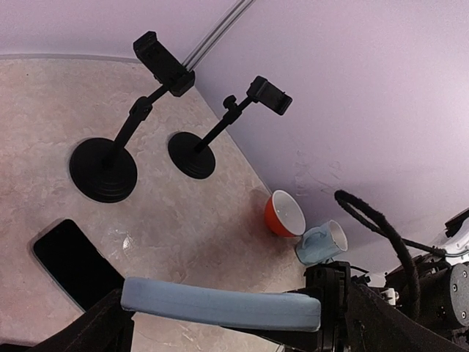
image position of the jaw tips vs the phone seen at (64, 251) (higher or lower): Lower.
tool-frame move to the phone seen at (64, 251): Left 206 mm, down 105 mm and forward 129 mm.
